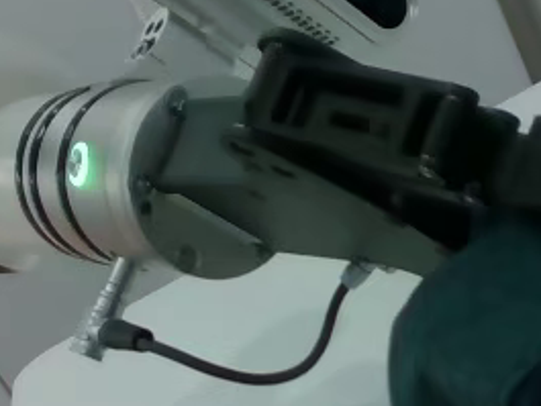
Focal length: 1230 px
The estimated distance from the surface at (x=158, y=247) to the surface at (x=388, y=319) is 26 centimetres.
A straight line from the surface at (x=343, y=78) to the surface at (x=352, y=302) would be 37 centimetres long.
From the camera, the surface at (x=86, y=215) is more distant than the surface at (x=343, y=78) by 11 centimetres.
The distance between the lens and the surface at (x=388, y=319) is 59 centimetres.
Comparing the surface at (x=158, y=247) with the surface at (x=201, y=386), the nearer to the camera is the surface at (x=158, y=247).
